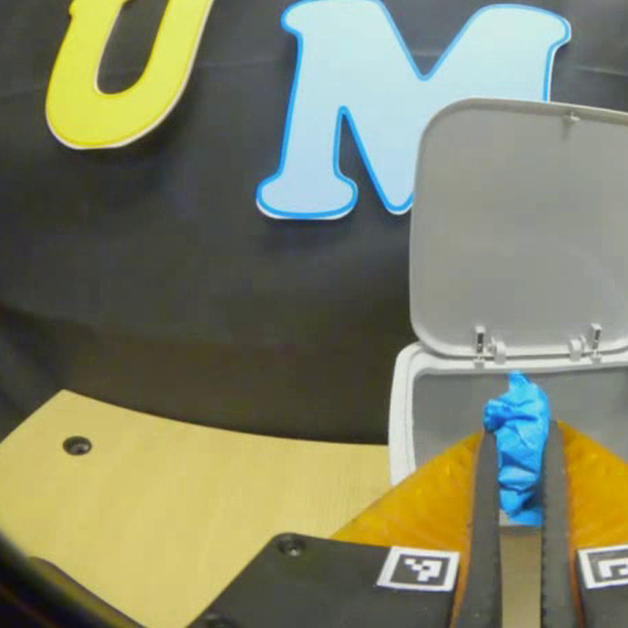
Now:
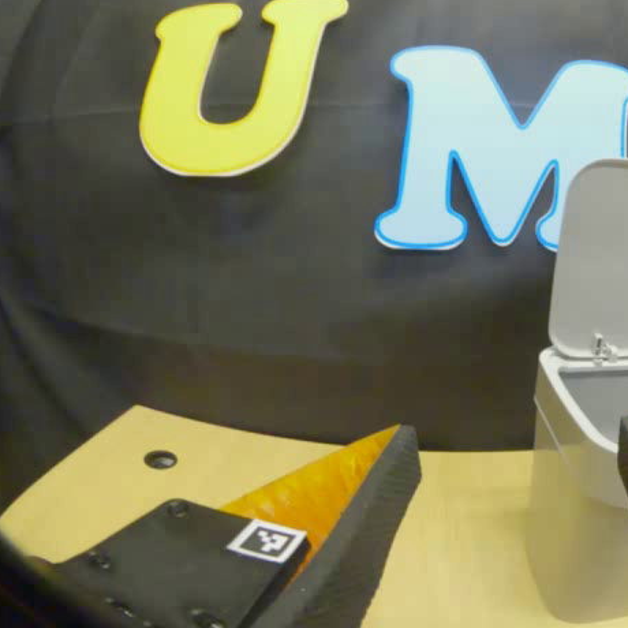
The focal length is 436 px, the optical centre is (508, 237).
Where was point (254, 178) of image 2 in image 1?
[145, 148]
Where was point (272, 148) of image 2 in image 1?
[157, 114]
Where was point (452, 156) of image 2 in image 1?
[342, 112]
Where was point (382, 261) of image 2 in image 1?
[272, 234]
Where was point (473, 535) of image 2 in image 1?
hidden
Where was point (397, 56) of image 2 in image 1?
[290, 9]
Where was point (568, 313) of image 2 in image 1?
[435, 297]
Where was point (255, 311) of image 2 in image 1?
[151, 292]
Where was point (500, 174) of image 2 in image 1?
[395, 131]
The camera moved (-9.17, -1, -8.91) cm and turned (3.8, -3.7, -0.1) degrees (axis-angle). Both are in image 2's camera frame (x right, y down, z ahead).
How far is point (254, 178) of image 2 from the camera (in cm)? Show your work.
In image 1: (145, 148)
Lens distortion: too large to triangulate
Depth ≈ 56.0 cm
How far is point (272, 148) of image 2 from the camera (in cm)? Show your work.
In image 1: (157, 114)
Lens distortion: too large to triangulate
Depth ≈ 55.6 cm
